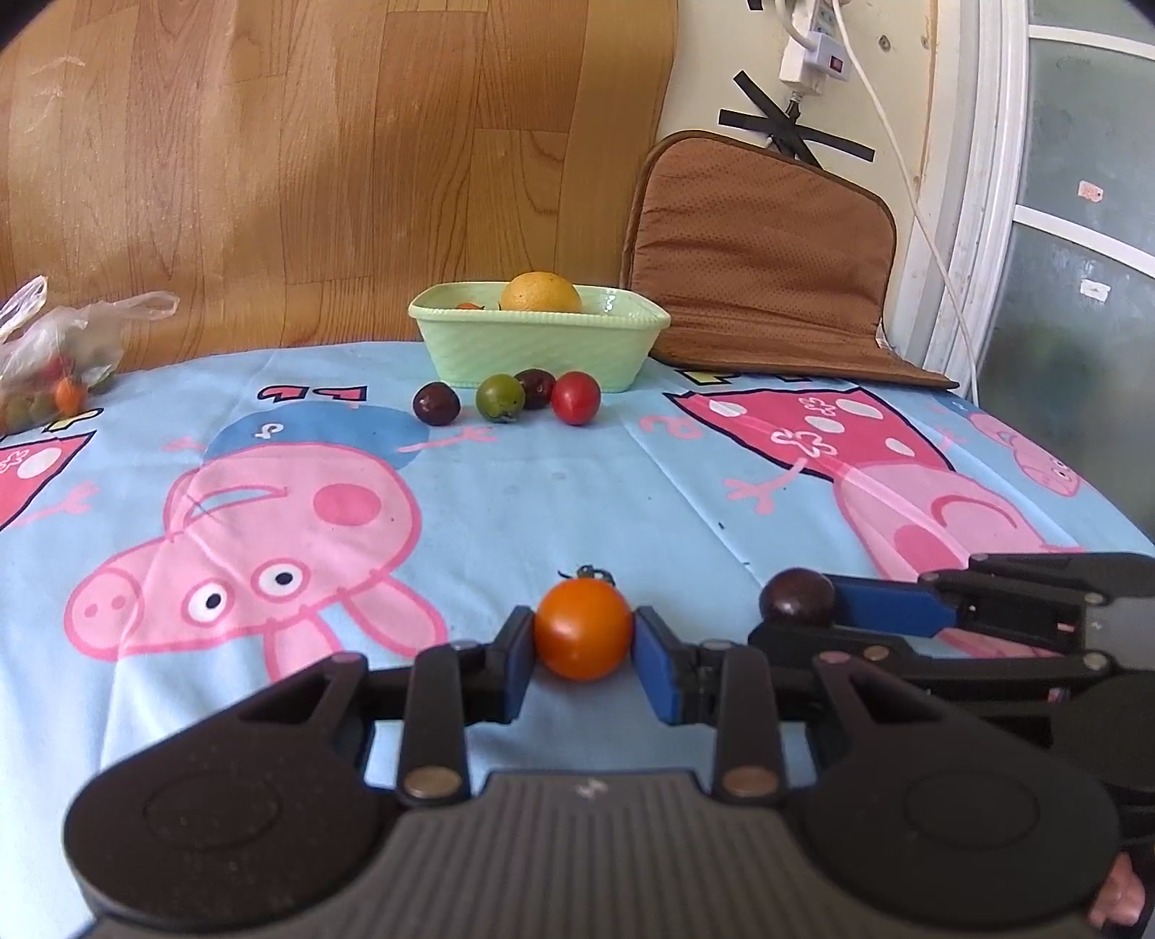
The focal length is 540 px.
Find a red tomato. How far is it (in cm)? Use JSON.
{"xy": [575, 399], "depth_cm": 28.3}
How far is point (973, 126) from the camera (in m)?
0.45
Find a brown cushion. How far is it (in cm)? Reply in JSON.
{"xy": [767, 258], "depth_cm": 52.1}
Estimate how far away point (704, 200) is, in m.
0.47
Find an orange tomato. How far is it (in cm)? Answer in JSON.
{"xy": [583, 624], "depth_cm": 14.1}
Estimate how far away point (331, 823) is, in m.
0.05
